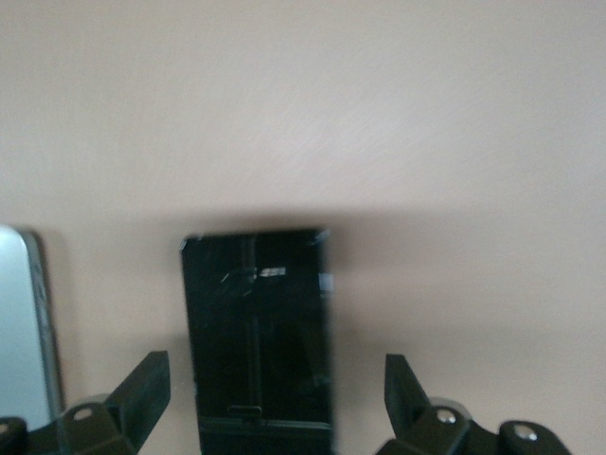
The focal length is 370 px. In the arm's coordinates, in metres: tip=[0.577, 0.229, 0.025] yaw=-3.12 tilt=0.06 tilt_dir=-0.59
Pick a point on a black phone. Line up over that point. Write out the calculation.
Black phone: pixel (256, 313)
Going straight down, the gripper lands at: (284, 347)
Error right in the image: about -0.015 m
Error up in the image: about 0.017 m
Image right, in the arm's axes = (cos(yaw), sin(yaw)) = (cos(-3.12), sin(-3.12)) = (-1.000, -0.022)
Image up, in the arm's axes = (-sin(yaw), cos(yaw)) = (0.022, -1.000)
Move = error right * image right + error up * image up = -0.015 * (-1.000, -0.022) + 0.017 * (0.022, -1.000) = (0.015, -0.017) m
Goal = tip + move = (0.577, 0.229) + (0.015, -0.017) = (0.592, 0.212) m
Distance to move = sqrt(0.015^2 + (-0.017)^2) = 0.023 m
Lined up already (within 0.02 m)? 0.023 >= 0.02, so no
